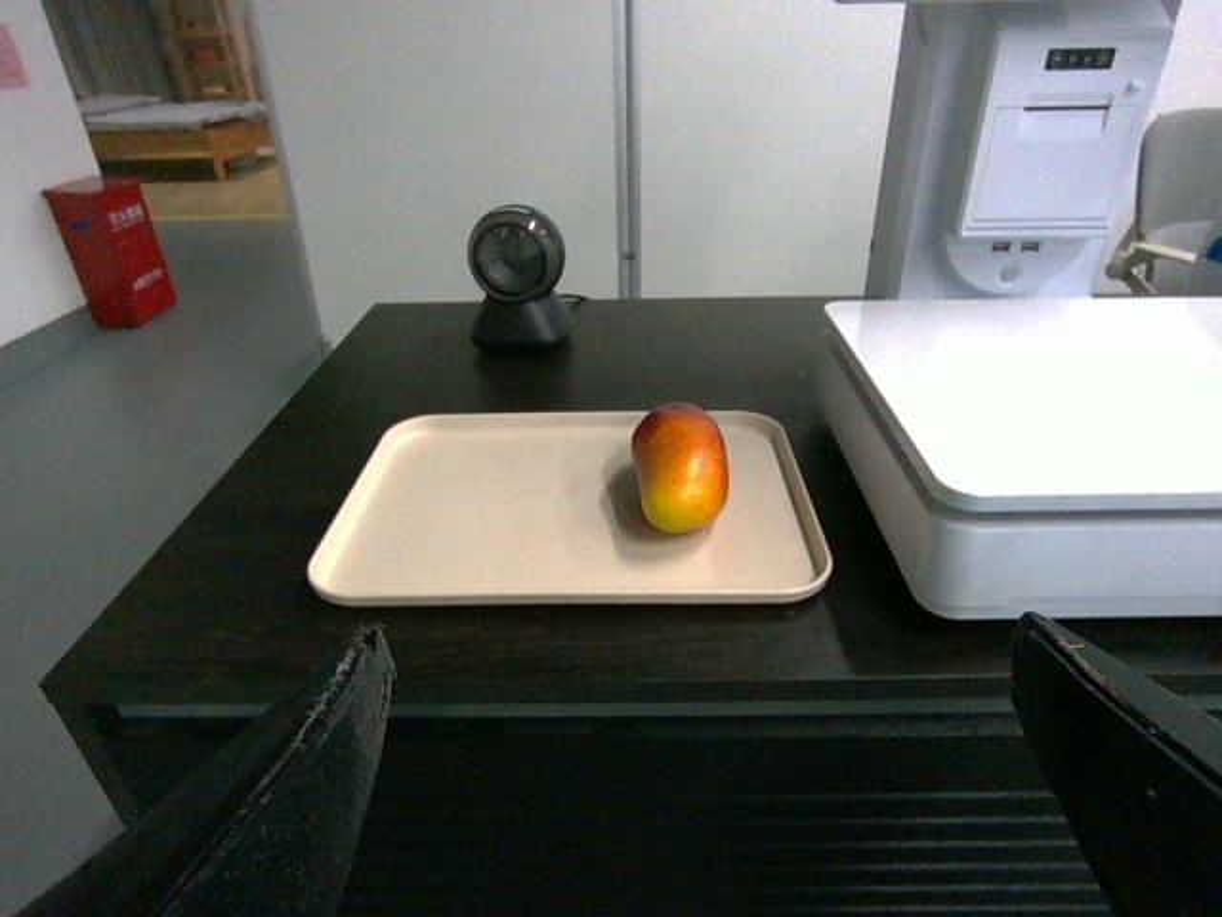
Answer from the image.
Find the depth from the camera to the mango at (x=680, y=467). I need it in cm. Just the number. 46.1
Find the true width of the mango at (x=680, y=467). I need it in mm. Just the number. 56
